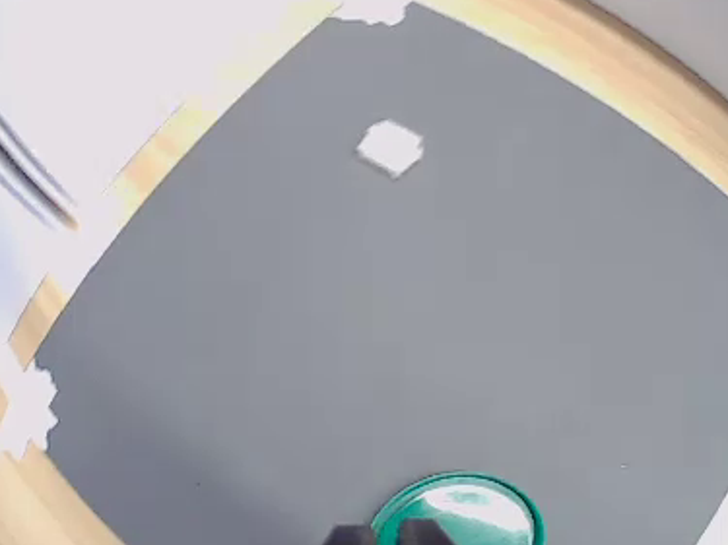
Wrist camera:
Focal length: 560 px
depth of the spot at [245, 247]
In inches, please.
I'd estimate 11.2 in.
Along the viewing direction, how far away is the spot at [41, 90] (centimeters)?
I'd estimate 20.3 cm.
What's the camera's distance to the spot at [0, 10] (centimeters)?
14.5 cm from the camera.
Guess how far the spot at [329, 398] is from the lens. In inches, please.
It's about 10.0 in away.
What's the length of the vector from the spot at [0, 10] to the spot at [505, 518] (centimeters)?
Around 33.2 cm.
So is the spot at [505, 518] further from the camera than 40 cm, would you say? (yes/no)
no
